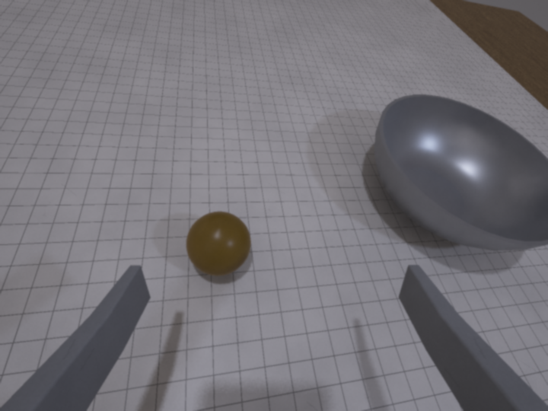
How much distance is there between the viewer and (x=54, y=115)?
0.231m

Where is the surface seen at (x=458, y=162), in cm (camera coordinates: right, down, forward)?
(18.8, -4.4, 27.9)

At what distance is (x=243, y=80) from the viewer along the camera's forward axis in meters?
0.312

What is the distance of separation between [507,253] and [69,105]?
404mm

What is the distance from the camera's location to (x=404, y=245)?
22.3cm

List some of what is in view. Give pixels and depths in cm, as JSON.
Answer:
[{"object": "bowl", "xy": [463, 173], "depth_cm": 27.6}, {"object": "ball", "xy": [218, 243], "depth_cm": 15.3}]

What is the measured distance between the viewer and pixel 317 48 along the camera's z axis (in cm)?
39.1

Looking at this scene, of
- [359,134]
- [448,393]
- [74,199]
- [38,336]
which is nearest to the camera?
[38,336]

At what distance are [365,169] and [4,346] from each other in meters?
0.280

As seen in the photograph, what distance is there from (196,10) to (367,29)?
0.923 feet

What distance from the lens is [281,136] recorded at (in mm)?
270

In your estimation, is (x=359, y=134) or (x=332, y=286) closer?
(x=332, y=286)

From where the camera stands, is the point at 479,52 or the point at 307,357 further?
the point at 479,52

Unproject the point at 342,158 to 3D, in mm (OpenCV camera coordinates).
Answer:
(67, -46, 269)

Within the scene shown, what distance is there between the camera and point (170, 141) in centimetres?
23.9

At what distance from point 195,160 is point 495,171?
28.1 cm

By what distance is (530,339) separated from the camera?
197 millimetres

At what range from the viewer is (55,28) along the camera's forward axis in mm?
301
